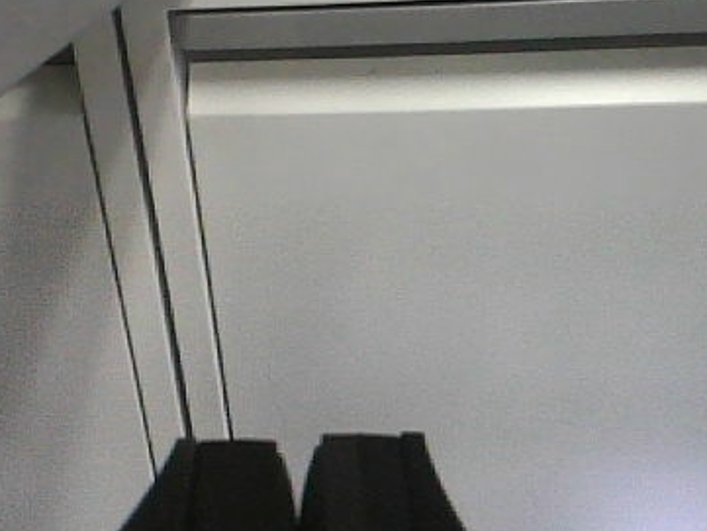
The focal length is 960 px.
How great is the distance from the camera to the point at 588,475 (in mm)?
493

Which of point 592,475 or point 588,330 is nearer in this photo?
point 588,330

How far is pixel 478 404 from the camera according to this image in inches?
18.67

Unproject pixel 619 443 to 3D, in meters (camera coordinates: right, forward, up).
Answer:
(0.129, 0.481, -0.087)

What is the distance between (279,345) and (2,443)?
0.169 m

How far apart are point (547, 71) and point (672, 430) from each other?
0.191 metres

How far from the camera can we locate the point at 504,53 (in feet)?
1.292

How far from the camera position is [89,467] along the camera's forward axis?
1.690 feet

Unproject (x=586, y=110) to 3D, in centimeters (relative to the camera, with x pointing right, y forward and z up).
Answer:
(9.3, 39.5, 6.2)

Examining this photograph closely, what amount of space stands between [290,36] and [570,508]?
28.2 cm

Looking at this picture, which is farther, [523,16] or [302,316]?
[302,316]

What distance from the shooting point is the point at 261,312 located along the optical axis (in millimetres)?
457

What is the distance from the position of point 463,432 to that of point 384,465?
388 mm

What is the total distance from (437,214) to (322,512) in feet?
1.096

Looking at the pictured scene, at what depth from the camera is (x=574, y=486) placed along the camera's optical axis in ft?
1.632

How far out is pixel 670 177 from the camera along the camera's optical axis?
407 mm

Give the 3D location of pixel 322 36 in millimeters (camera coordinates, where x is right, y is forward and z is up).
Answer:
(-13, 389, 93)

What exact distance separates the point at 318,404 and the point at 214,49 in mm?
185

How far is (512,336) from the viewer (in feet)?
1.484

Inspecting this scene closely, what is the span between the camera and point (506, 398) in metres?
0.471

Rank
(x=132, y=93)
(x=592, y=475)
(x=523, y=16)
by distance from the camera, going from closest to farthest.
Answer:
(x=523, y=16), (x=132, y=93), (x=592, y=475)

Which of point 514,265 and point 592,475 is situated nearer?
point 514,265

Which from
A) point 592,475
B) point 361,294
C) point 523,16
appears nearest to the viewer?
point 523,16
